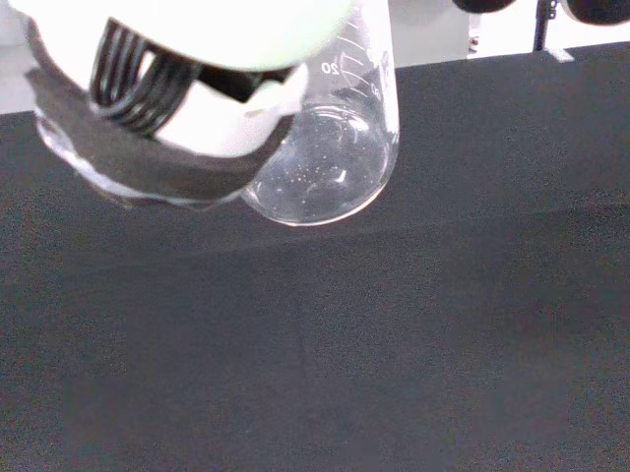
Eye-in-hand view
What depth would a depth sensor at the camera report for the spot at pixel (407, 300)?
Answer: It's about 17.5 inches away.
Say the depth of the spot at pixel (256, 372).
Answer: It's roughly 15.9 inches from the lens.
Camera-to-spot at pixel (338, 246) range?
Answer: Looks like 19.6 inches.
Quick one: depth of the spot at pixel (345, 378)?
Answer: The spot at pixel (345, 378) sits about 15.5 inches away.
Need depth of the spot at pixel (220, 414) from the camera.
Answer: 15.0 inches from the camera.
